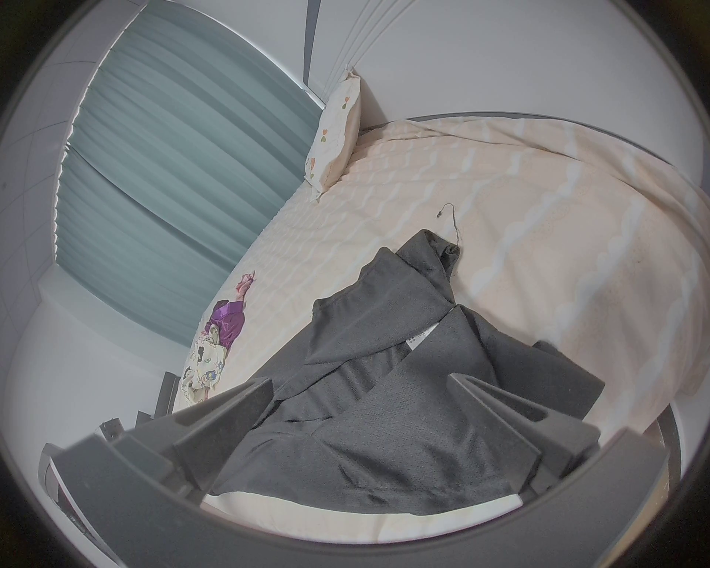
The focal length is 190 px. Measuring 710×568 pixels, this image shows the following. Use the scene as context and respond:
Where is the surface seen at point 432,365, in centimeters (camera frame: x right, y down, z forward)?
(5.7, 5.9, 12.7)

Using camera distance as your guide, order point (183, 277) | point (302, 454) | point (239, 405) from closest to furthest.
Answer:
point (239, 405) < point (302, 454) < point (183, 277)

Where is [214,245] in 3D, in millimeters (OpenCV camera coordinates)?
(-1288, -355, 1507)

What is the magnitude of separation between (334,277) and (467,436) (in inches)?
10.44

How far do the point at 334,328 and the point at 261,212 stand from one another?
5.349 feet

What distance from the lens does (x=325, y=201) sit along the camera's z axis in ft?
1.789

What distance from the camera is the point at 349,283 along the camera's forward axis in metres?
0.274

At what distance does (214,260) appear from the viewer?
1577mm

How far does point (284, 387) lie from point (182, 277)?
83.21 inches

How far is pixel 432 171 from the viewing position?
28.3 centimetres

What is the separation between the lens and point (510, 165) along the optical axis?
173 mm

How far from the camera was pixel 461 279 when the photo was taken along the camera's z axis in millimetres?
167

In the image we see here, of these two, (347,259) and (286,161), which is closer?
(347,259)

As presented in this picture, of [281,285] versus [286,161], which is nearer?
[281,285]

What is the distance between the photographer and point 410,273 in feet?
0.592

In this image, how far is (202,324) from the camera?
1248 millimetres

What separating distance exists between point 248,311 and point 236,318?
4.7 cm

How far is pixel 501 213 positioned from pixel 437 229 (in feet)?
0.249

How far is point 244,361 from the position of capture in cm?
39.1

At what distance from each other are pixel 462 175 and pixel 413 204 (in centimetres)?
8.5

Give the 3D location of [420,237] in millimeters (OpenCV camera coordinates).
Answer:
(72, -51, 198)

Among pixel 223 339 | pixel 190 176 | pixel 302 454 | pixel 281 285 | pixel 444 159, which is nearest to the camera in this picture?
pixel 302 454

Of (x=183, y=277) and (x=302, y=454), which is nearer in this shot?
(x=302, y=454)
